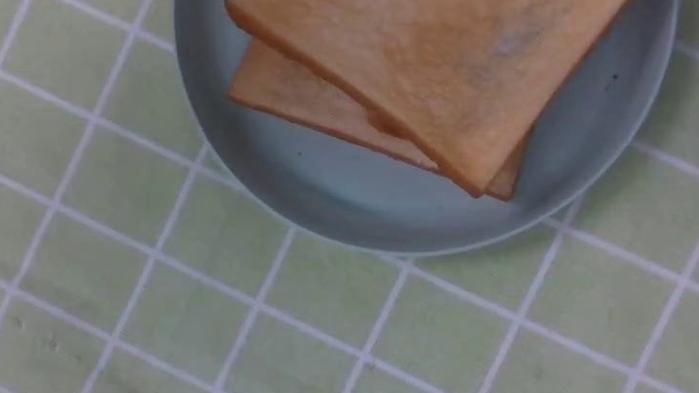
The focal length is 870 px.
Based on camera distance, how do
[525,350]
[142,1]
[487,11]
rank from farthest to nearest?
[142,1]
[525,350]
[487,11]

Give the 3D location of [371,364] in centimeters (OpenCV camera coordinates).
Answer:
(0.9, 6.7, 34.5)

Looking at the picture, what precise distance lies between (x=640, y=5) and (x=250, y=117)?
15.6 cm

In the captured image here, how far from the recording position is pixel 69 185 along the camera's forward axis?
14.49 inches

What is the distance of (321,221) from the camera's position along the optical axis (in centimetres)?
34.6

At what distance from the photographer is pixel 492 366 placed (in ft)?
1.114

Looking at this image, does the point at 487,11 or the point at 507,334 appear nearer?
the point at 487,11

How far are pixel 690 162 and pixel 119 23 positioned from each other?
236 mm

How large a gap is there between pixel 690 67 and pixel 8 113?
277mm

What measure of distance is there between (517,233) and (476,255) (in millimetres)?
18

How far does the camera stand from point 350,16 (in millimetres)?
312

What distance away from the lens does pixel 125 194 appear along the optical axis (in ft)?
1.197

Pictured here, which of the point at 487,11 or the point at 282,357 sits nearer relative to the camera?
the point at 487,11

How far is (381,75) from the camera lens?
0.308 metres

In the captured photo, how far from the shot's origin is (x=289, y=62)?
34.1cm

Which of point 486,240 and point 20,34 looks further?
point 20,34

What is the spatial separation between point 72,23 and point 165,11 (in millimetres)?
41

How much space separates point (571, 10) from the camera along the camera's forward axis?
0.305 meters

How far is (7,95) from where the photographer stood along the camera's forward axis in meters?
0.376

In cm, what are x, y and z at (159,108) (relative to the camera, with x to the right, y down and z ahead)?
(-7.9, -3.6, 36.7)

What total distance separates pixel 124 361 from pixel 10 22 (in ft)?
0.500

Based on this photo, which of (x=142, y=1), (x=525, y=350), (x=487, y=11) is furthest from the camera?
(x=142, y=1)

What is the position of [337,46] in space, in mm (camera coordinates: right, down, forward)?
(-4, -52, 311)
